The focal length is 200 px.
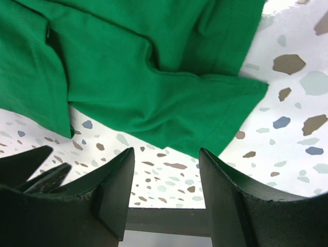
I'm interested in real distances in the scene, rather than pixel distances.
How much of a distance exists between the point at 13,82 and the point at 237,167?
9.91 inches

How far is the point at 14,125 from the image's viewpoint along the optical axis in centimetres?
28.9

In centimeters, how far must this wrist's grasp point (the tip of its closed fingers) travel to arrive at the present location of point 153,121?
4.0

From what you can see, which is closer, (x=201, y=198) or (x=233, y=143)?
(x=233, y=143)

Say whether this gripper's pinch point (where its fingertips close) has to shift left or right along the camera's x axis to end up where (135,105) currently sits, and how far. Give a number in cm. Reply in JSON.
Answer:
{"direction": "left", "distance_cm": 2.9}

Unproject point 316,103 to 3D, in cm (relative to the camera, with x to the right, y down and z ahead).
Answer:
(11.8, -1.9, 15.9)

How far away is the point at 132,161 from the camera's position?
0.457 ft

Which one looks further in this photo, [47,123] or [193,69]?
[47,123]

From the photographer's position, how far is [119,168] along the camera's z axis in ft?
0.332

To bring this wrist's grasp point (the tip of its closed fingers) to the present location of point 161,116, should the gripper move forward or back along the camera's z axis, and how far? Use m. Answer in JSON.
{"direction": "forward", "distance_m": 0.026}

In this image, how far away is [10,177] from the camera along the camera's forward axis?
0.771ft

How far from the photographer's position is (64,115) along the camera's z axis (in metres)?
0.225

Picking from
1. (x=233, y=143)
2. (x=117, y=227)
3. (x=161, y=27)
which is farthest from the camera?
(x=233, y=143)

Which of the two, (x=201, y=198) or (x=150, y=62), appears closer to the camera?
(x=150, y=62)

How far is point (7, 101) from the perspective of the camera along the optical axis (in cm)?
23.7

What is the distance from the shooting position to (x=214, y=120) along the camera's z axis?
184 mm

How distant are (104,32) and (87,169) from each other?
25.2 centimetres

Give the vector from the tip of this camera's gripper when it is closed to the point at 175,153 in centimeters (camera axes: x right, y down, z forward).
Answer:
(1.1, 1.4, 9.9)

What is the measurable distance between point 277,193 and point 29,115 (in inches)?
10.72

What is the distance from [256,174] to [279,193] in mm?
197

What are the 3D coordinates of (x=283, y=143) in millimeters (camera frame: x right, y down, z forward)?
(114, 17, 198)

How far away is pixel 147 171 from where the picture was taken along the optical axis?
0.294 metres

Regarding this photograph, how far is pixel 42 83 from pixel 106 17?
0.095 meters

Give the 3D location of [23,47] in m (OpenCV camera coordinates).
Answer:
(-0.113, -0.062, 0.155)

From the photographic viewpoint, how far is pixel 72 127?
25.8cm

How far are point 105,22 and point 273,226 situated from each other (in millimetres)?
155

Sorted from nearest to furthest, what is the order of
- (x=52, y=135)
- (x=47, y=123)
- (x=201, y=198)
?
(x=47, y=123) → (x=52, y=135) → (x=201, y=198)
